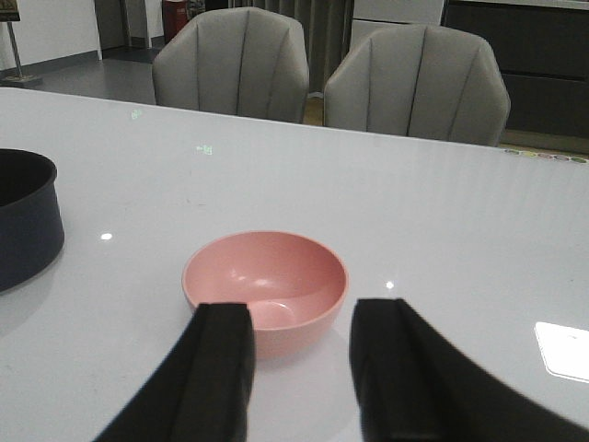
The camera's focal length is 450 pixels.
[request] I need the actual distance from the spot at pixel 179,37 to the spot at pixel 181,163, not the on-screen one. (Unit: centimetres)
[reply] approximately 81.2cm
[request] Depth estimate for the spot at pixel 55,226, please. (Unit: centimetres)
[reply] approximately 46.1cm
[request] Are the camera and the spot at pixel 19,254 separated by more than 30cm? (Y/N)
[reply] Y
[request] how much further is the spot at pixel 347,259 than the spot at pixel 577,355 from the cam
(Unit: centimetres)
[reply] approximately 11.0cm
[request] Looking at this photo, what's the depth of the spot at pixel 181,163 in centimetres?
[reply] approximately 71.2cm
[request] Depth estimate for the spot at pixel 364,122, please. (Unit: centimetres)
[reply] approximately 130.4cm
